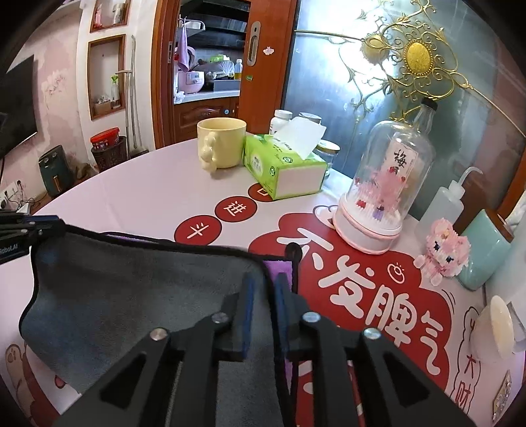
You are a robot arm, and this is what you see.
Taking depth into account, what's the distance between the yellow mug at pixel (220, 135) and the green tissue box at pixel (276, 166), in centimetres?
12.0 cm
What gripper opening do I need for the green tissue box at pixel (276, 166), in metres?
0.081 m
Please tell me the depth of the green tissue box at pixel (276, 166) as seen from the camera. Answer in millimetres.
279 mm
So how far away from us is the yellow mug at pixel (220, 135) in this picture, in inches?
12.3 in
